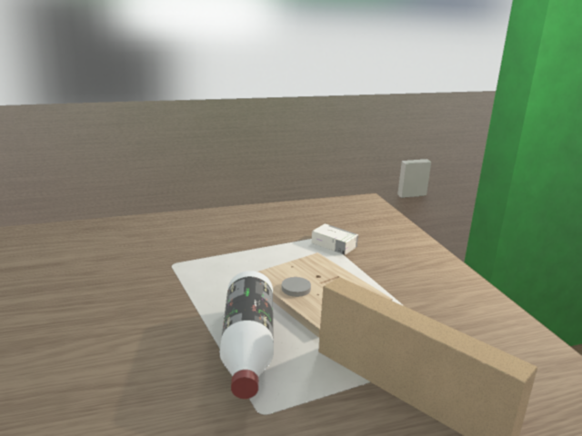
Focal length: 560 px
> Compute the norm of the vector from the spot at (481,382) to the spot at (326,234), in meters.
0.459 metres.
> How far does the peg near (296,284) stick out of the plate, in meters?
0.008 metres.
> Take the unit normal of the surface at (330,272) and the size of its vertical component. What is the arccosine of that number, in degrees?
1°.
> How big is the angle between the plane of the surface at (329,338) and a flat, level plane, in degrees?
90°.
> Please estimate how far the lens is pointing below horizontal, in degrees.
24°.
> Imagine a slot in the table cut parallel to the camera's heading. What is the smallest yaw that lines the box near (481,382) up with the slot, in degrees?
49°.
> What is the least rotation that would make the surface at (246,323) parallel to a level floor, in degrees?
1°.
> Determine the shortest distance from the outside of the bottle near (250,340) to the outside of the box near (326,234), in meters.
0.215 metres.
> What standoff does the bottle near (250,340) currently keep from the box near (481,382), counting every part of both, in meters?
0.058 metres.
